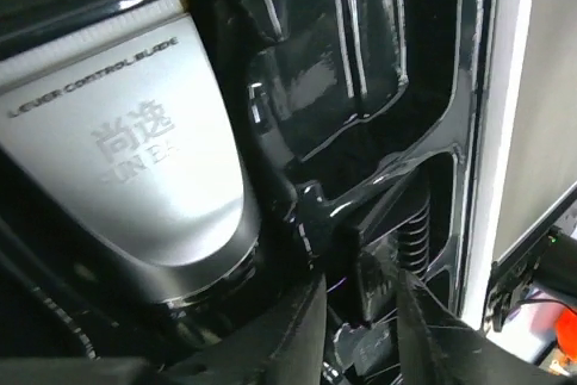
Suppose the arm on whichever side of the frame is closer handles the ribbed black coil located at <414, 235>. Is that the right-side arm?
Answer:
yes
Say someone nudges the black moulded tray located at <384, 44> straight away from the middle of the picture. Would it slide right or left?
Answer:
right
